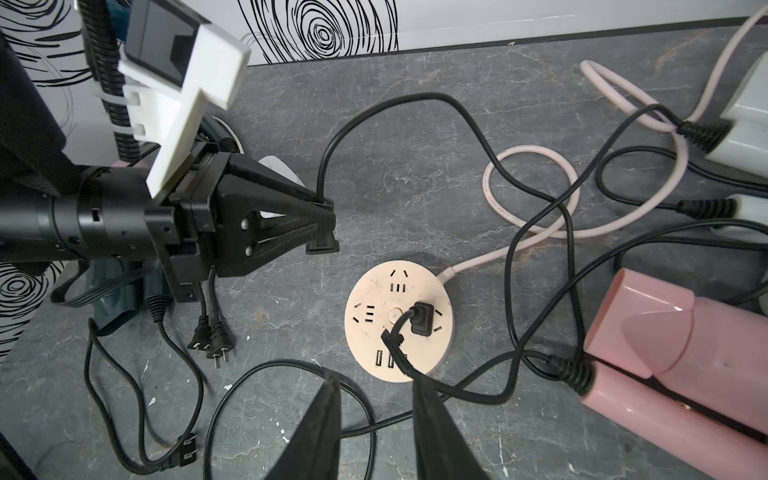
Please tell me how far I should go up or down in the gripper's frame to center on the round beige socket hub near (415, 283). down: 2.7 in
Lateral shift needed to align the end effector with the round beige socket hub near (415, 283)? right: 1.5 in
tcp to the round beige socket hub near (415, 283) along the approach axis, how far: 6.3 in
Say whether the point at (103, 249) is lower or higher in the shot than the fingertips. higher
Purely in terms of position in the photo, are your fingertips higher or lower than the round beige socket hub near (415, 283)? lower
